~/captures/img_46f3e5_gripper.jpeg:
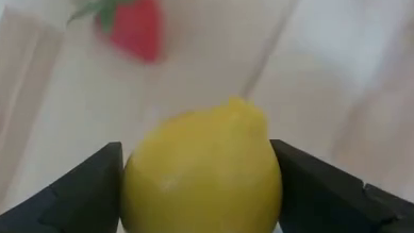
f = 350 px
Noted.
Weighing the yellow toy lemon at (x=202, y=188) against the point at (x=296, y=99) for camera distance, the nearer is the yellow toy lemon at (x=202, y=188).
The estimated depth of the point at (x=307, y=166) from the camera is 9 cm.
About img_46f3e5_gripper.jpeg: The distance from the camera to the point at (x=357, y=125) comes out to 17 cm.
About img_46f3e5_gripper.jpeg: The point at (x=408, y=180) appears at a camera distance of 17 cm.
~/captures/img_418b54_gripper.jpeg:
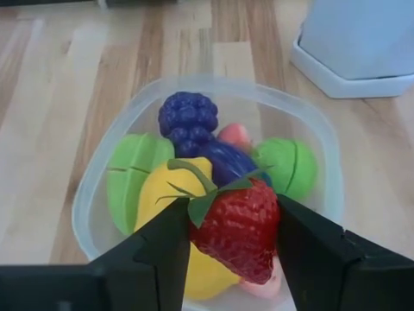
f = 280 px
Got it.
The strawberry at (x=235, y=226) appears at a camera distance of 9 cm.
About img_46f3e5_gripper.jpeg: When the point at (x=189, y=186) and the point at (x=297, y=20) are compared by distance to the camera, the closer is the point at (x=189, y=186).
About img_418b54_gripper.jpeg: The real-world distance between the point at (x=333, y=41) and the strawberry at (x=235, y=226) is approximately 22 cm.
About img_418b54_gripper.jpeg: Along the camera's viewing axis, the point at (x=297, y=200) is 19 cm out.
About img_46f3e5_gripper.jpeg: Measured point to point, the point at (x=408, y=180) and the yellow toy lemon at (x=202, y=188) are 13 cm apart.
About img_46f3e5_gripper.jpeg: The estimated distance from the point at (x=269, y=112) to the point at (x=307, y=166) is 8 cm.
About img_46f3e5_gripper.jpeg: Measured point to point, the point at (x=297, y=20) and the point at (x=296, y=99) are 4 cm apart.
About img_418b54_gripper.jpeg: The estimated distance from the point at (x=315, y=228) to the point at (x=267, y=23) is 33 cm.
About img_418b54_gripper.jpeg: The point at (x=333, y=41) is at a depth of 24 cm.
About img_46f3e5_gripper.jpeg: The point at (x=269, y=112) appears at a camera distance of 17 cm.
